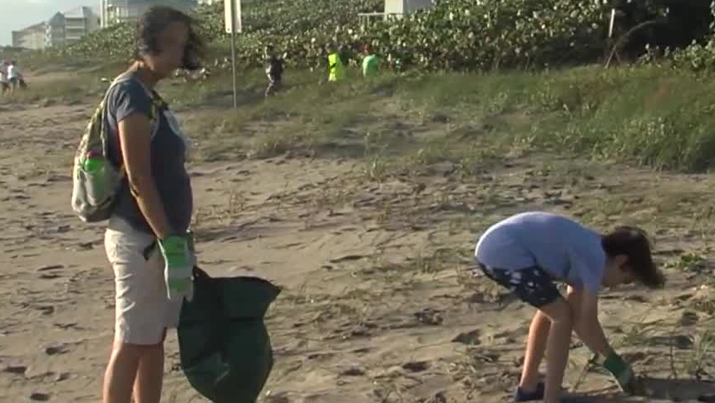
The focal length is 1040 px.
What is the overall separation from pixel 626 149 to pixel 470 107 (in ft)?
12.7

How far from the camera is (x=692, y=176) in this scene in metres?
9.13

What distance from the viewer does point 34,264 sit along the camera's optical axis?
8.25 metres

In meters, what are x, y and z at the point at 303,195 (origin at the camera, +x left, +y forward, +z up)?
(0.51, 9.70, 0.06)

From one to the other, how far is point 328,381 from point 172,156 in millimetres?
1532

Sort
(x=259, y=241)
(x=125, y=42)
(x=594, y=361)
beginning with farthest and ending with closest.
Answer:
(x=125, y=42) > (x=259, y=241) > (x=594, y=361)

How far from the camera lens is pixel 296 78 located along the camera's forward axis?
865 inches

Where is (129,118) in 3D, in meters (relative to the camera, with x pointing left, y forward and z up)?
(0.75, 3.45, 0.27)

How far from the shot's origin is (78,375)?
17.4ft

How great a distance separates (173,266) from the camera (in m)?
3.47

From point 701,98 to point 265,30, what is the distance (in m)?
27.0

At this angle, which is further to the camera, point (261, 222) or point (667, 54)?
point (667, 54)

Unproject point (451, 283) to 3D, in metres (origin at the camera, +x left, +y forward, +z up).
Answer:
(-0.56, 6.11, -0.48)

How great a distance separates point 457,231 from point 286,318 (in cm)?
211

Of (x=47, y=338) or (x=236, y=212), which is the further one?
(x=236, y=212)

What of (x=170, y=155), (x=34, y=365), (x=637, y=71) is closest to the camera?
(x=170, y=155)

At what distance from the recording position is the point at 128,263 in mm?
3588

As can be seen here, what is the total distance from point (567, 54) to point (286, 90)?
17.5 feet

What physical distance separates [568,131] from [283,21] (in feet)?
101

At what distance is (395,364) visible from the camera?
4826 millimetres

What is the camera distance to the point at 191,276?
3.58 meters

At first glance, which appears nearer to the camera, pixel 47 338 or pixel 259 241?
pixel 47 338

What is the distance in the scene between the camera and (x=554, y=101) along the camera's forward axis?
12.7 meters
